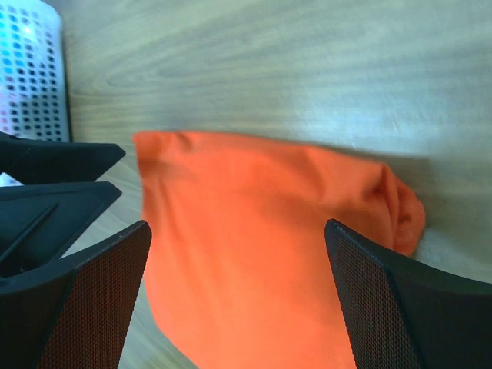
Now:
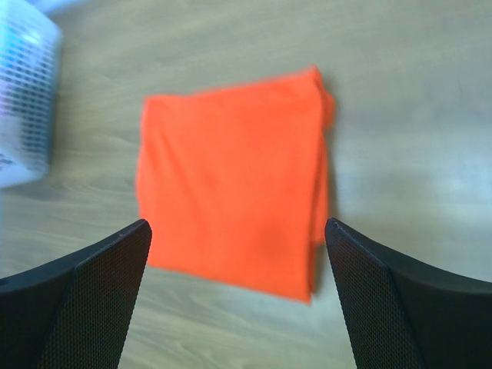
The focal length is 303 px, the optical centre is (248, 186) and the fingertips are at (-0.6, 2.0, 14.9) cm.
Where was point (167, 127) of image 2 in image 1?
[166, 174]
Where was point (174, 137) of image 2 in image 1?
[174, 192]
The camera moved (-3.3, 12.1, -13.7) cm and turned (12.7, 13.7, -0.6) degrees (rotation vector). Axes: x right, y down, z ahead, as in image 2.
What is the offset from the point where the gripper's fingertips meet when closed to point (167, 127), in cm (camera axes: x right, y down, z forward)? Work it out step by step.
Match in image 1: (166, 174)
Lens distortion: small
Without the rotation = (166, 174) rotated by (-12.7, -13.7, 0.6) degrees = (78, 243)
Disparity in y = 243 - 127 = 116 px
Pixels from centre = 243 - 186 = 57 px
Depth = (focal length × move down - pixels from centre × move ahead) / disparity = (303 × 12.1 - 57 × (-13.7)) / 116 = (3666.3 - (-780.9)) / 116 = 4447.2 / 116 = 38.3 cm
Right of the camera = (x - centre x) × depth / focal length = (167 - 248) × 38.3 / 303 = -10.2 cm
Down from the camera = (y - centre y) × depth / focal length = (127 - 186) × 38.3 / 303 = -7.5 cm
From the fingertips = (right, down, depth) - fingertips = (-10.2, -7.5, 38.3) - (-0.6, 2.0, 14.9) = (-9.6, -9.5, 23.4) cm
Is that point where the fingertips would close? no
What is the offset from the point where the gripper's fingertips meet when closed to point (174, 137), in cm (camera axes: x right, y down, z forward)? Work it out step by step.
Match in image 1: (174, 192)
Lens distortion: small
Without the rotation = (174, 192) rotated by (-12.7, -13.7, 0.6) degrees = (86, 264)
Disparity in y = 264 - 137 = 127 px
Pixels from centre = 264 - 186 = 78 px
Depth = (focal length × move down - pixels from centre × move ahead) / disparity = (303 × 12.1 - 78 × (-13.7)) / 127 = (3666.3 - (-1068.6)) / 127 = 4734.9 / 127 = 37.3 cm
Right of the camera = (x - centre x) × depth / focal length = (174 - 248) × 37.3 / 303 = -9.1 cm
Down from the camera = (y - centre y) × depth / focal length = (137 - 186) × 37.3 / 303 = -6.0 cm
From the fingertips = (right, down, depth) - fingertips = (-9.1, -6.0, 37.3) - (-0.6, 2.0, 14.9) = (-8.5, -8.0, 22.4) cm
Is that point where the fingertips would close? no
